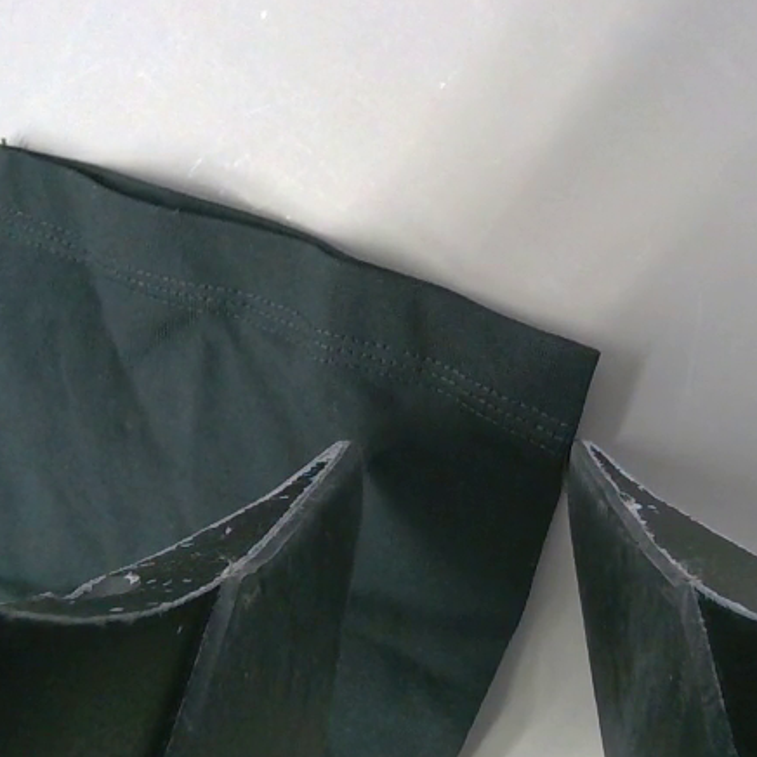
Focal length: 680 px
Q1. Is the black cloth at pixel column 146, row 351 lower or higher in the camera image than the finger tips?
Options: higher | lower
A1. higher

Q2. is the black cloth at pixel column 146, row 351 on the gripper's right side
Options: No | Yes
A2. No

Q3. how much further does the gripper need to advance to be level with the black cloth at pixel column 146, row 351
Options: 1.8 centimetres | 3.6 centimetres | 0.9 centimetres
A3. 3.6 centimetres

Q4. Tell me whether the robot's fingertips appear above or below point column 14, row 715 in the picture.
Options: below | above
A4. above

